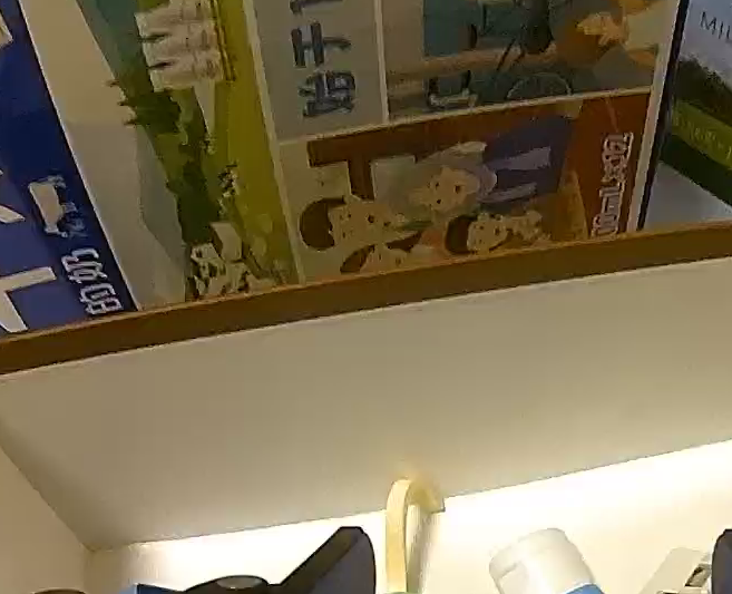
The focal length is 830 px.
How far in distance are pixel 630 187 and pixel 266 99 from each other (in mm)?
123

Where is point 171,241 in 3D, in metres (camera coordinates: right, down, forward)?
(-0.060, -0.017, 0.253)

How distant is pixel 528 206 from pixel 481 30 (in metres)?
0.07

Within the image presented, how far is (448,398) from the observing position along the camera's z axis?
0.771ft

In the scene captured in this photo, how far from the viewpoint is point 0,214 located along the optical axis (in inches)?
9.15

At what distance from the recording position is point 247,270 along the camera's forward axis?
26.8cm

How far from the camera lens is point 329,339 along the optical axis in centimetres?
21.0

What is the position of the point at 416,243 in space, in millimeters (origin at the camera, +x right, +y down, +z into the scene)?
(16, -17, 271)

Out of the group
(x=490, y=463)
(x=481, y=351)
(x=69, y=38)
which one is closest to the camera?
(x=69, y=38)

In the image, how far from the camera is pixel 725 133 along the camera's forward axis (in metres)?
0.32

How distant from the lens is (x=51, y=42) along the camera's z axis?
196 mm

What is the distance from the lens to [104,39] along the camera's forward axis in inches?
7.83

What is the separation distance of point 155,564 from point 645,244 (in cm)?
19.2

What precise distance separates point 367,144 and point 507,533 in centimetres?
13.4

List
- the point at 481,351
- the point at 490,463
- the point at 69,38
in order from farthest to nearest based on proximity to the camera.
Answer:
1. the point at 490,463
2. the point at 481,351
3. the point at 69,38

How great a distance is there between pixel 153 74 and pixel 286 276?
0.09 m

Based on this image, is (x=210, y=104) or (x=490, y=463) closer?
(x=210, y=104)

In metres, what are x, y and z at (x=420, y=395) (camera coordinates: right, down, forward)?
(0.015, 0.027, 0.232)

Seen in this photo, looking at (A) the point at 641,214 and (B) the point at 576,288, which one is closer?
(B) the point at 576,288

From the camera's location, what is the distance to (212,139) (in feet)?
0.75

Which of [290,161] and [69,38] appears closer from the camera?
[69,38]

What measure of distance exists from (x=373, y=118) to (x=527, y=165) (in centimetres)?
5.3

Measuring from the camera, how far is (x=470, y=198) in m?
0.26
